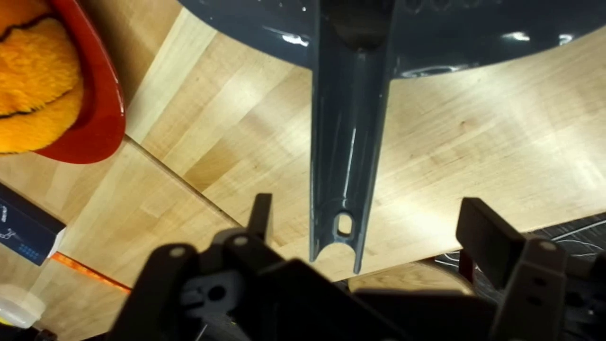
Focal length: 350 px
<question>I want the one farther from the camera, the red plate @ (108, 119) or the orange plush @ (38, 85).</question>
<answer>The red plate.</answer>
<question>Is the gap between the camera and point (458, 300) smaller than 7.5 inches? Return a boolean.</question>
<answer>True</answer>
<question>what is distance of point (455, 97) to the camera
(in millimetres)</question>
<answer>209 millimetres.</answer>
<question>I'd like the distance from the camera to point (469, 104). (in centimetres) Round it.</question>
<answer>21 centimetres.</answer>
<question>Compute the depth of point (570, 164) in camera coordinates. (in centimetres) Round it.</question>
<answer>21 centimetres.</answer>
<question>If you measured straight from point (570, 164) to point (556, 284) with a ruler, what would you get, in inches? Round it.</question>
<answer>6 inches.</answer>
